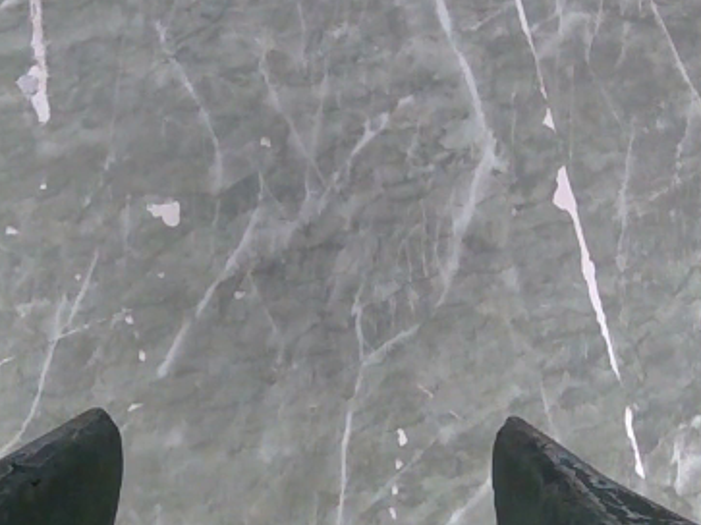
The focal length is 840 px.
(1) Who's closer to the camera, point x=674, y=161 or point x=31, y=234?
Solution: point x=31, y=234
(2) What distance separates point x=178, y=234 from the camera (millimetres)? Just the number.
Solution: 351
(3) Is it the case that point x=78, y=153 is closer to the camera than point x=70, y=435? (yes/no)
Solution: No.
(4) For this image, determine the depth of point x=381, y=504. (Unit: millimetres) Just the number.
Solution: 331
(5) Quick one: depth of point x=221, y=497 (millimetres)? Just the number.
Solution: 322
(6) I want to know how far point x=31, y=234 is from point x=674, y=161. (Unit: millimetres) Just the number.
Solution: 293
